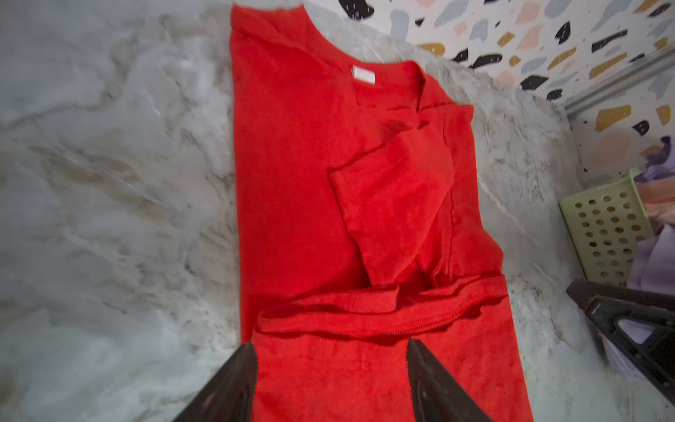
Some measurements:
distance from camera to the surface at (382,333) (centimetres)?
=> 18.3
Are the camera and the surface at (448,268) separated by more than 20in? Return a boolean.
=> false
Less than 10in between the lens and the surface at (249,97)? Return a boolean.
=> true
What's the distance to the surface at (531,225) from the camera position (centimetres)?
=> 33.8
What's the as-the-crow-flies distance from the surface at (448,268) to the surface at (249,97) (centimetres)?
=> 23.2
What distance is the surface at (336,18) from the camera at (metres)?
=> 0.260
